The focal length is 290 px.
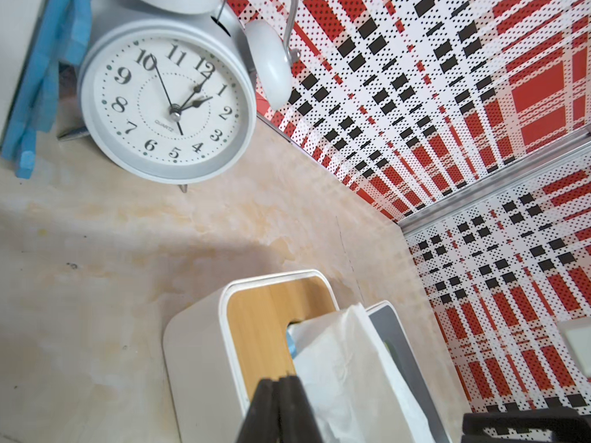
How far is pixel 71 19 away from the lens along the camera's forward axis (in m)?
0.10

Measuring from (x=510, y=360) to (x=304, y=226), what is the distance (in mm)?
571

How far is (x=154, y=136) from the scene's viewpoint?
7.58 inches

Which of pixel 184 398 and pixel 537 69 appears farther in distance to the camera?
pixel 537 69

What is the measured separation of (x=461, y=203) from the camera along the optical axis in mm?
772

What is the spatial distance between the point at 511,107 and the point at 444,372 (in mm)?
483

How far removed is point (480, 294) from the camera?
2.319 feet

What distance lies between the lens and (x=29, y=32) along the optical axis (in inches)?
4.32

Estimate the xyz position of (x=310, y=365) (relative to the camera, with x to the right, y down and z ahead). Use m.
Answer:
(0.009, 0.081, 0.173)

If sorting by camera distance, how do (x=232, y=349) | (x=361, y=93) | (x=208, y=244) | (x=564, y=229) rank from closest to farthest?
1. (x=232, y=349)
2. (x=208, y=244)
3. (x=361, y=93)
4. (x=564, y=229)

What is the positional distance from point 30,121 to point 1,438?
13.5cm

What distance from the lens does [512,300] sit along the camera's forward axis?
66.7cm

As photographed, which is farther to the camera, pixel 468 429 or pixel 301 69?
pixel 301 69

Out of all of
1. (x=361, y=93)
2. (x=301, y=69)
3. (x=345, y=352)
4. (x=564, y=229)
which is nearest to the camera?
(x=345, y=352)

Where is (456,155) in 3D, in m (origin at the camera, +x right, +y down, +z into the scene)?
(0.348, -0.133, 0.665)

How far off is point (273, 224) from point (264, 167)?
81 mm

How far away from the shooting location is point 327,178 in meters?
0.53

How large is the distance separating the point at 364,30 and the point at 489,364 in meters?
0.68

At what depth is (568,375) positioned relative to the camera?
581 mm

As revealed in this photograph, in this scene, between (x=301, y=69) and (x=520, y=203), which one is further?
(x=520, y=203)

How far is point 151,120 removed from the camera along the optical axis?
0.18 m

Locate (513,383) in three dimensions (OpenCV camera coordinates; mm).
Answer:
(447, 315, 624)

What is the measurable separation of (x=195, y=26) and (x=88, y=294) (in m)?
0.15
